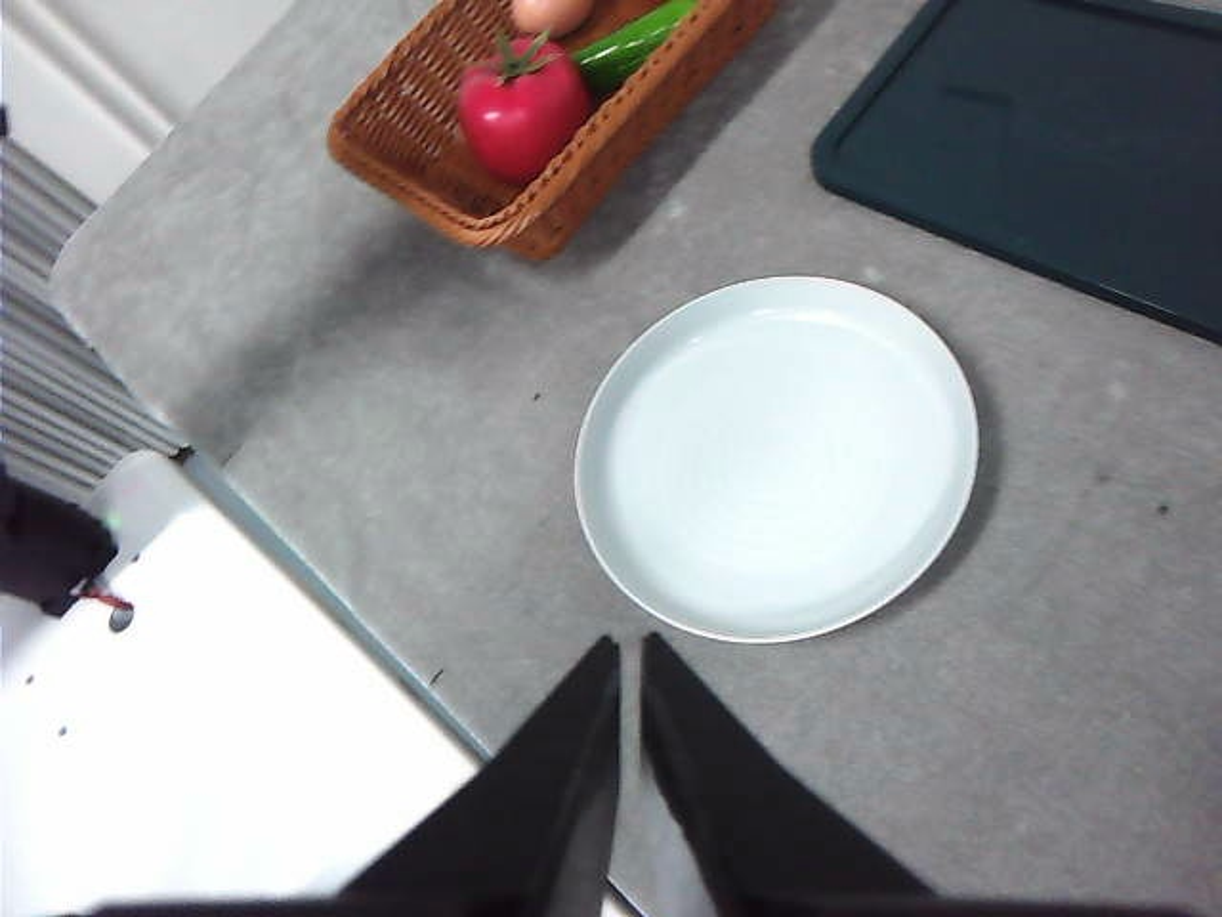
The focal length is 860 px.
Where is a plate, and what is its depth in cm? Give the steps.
Location: (778, 457)
Opposite edges: (575, 460), (978, 460)
Size in the image = 978 − 575 = 403 px
True size ≈ 18.5 cm
Distance from the camera = focal length × true size / size in the image = 860 × 18.5 / 403 = 39.5 cm
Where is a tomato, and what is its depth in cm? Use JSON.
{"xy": [520, 107], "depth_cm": 46.4}
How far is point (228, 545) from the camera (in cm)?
51.2
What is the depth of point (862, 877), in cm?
6.8
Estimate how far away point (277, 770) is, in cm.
43.5
